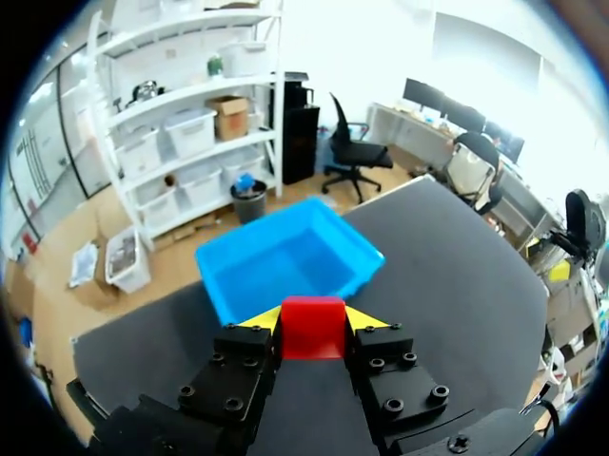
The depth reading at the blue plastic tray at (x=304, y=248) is 366 millimeters.
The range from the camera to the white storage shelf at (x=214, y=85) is 790 millimeters.
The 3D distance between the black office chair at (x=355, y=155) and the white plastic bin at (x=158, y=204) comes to 1383 millimeters.
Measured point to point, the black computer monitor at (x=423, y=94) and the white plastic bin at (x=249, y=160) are 2535 millimeters apart.
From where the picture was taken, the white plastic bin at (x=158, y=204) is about 993 millimeters away.
